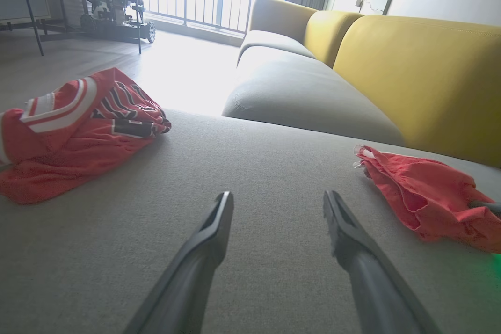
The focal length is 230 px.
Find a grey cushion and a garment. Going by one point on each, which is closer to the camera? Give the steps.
Grey cushion: at (290, 92), depth: about 71.4 cm
Garment: at (65, 139), depth: about 22.3 cm
Depths: 22.3 < 71.4
Closer: garment
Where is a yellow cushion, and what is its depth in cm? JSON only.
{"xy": [462, 80], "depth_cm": 58.1}
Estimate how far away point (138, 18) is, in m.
2.035
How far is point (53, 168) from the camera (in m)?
0.213
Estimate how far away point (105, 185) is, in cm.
23.4
